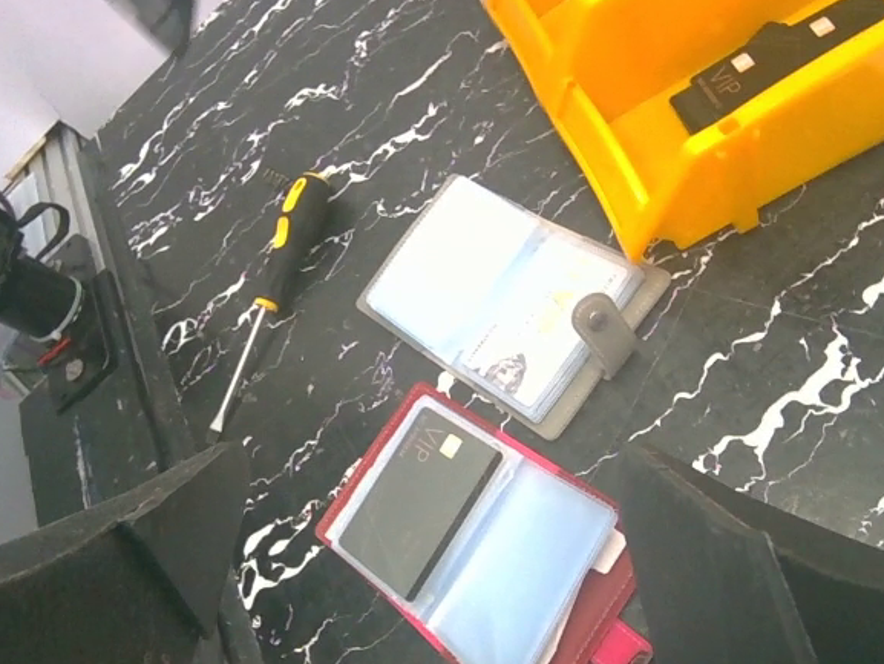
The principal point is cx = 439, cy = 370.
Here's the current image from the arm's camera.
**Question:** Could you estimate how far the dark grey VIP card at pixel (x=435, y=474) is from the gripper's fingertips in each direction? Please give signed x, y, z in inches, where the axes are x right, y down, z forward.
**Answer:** (0.2, 1.4, 7.4)

